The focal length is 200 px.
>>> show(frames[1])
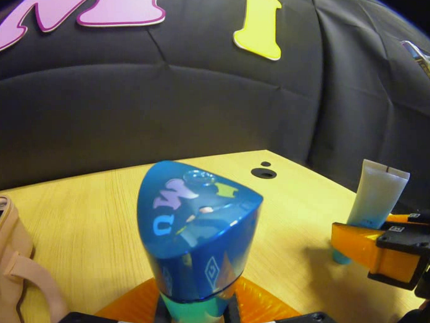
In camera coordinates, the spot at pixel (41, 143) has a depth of 0.251 meters.
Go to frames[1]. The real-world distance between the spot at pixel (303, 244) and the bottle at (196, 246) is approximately 0.214 meters.
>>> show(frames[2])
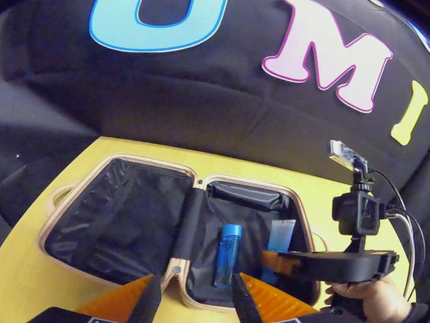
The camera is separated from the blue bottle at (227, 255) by 0.327 meters.
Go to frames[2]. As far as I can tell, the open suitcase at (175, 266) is 0.250 meters from the camera.
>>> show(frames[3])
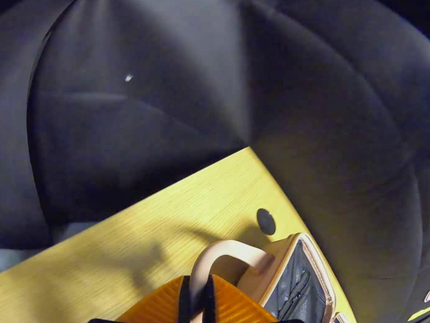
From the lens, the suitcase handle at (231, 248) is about 0.158 meters away.
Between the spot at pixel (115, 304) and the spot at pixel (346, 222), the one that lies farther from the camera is the spot at pixel (346, 222).
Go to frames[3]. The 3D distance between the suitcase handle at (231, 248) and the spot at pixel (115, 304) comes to 0.133 meters.
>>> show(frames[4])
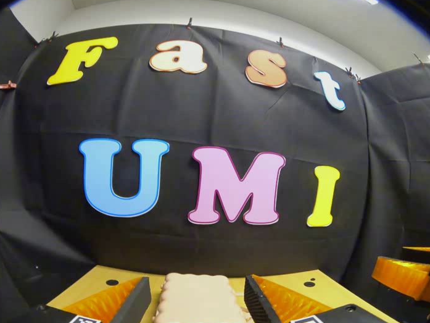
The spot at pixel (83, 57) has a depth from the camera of 0.625 meters.
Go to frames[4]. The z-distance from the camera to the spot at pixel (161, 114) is 0.684 meters.
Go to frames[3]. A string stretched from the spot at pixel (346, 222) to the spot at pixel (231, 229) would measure 0.212 meters.
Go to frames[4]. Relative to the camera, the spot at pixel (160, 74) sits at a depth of 0.704 meters.
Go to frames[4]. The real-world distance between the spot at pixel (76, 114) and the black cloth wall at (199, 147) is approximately 0.505 meters.
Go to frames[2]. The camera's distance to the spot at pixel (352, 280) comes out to 0.134 meters.
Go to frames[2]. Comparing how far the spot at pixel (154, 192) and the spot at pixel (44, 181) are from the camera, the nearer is the spot at pixel (154, 192).
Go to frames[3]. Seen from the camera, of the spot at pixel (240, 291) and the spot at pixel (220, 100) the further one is the spot at pixel (220, 100).
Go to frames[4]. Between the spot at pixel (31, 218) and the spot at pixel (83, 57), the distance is 0.834 meters.
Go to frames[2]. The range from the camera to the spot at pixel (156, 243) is 0.307 meters.
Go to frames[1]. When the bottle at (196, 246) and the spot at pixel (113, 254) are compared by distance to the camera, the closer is the bottle at (196, 246).
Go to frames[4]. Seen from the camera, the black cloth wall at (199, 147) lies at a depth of 0.702 meters.
